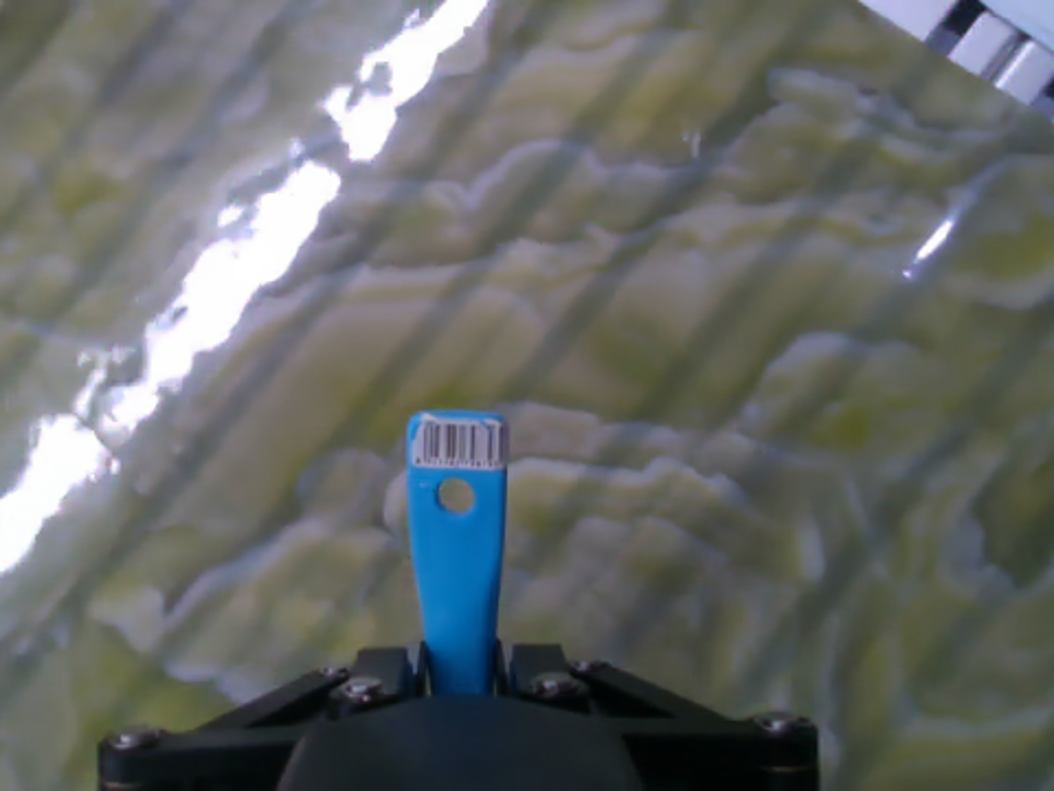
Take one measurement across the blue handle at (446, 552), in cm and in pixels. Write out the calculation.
Physical size: about 1.4 cm
Opposite edges: (411, 552), (501, 552)
Size in the image = 501 - 411 = 90 px
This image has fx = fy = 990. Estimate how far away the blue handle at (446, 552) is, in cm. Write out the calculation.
Depth = focal length * physical size / size in the image = 990 * 1.4 / 90 = 15.4 cm
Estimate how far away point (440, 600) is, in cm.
15.7
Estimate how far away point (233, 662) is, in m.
0.352
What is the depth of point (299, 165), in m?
0.370
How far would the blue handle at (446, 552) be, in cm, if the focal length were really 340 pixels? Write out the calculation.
Depth = focal length * physical size / size in the image = 340 * 1.4 / 90 = 5.3 cm
